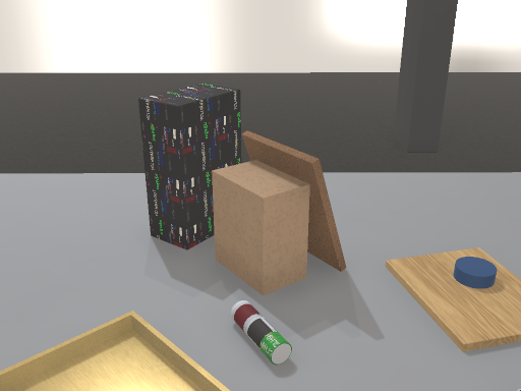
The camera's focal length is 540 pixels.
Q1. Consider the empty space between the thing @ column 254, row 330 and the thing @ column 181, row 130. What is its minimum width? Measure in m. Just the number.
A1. 0.14

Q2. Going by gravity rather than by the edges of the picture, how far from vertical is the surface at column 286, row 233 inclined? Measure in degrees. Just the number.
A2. 0

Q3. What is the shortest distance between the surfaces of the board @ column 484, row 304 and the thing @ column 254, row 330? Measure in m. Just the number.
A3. 0.14

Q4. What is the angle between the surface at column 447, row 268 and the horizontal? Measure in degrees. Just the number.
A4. 0

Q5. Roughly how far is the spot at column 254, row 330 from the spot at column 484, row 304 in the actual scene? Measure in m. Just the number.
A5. 0.22

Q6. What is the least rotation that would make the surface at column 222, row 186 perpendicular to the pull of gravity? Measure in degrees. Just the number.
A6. 90

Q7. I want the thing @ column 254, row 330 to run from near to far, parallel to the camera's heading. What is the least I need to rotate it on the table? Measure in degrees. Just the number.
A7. 30

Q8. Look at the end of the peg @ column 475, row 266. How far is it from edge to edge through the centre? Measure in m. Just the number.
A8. 0.04

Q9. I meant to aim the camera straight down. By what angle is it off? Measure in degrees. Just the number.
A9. 67

